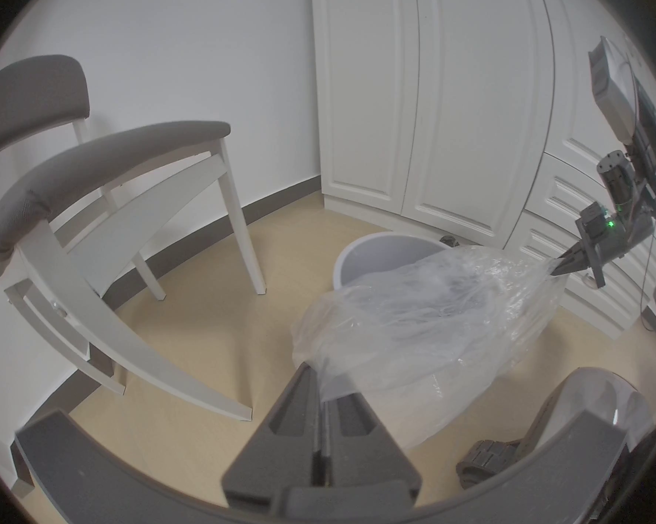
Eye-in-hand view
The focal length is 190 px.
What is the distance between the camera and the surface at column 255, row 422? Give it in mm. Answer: 282 millimeters
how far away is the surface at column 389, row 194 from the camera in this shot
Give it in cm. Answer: 70.1 centimeters
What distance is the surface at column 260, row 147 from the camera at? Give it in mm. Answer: 744 millimeters
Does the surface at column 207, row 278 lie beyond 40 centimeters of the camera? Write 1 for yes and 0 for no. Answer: 1
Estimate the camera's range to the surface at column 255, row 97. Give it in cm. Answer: 60.6 centimeters
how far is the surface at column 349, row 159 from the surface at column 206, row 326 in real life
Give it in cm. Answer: 77.4 centimeters
